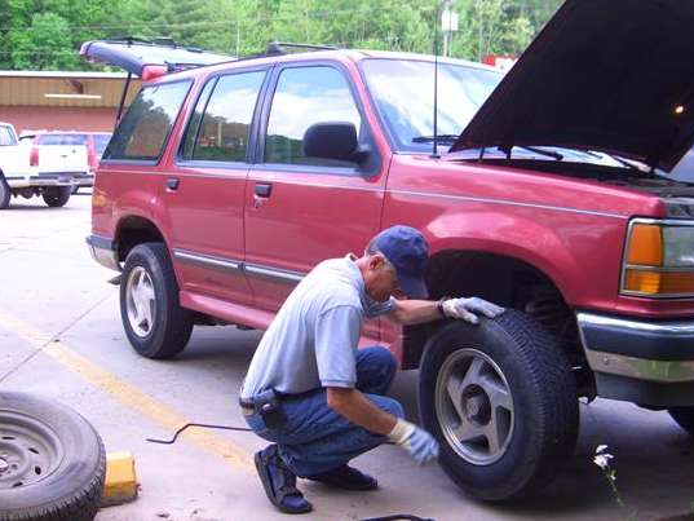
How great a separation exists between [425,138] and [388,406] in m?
1.54

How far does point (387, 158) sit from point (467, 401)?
4.16 feet

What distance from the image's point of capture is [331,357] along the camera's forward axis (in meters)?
3.53

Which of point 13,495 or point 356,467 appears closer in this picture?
point 13,495

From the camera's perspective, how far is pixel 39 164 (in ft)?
64.7

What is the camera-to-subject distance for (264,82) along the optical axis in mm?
5649

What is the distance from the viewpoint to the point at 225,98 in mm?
6008

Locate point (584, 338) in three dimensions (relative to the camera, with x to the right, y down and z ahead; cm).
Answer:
(92, 30, 359)

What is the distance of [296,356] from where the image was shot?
381 centimetres

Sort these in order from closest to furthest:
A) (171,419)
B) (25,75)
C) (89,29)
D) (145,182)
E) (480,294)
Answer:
(480,294), (171,419), (145,182), (25,75), (89,29)

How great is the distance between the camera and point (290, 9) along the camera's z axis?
54.3 m

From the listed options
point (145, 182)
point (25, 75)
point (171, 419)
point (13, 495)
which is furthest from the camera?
point (25, 75)

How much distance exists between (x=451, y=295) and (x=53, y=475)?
1.93 m

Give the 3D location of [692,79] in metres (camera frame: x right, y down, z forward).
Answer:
(1.73, -0.91, 4.65)

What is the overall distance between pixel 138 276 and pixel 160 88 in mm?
1376

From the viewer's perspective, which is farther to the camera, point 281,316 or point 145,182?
point 145,182

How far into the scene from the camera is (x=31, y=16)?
61936mm

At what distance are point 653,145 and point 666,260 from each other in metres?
1.76

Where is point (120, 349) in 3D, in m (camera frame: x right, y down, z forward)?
(-1.70, 0.67, 7.04)

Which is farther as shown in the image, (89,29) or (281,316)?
(89,29)

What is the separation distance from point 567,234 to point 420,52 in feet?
8.28

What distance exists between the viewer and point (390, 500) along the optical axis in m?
4.14

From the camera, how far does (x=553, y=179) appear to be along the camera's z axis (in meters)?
3.82
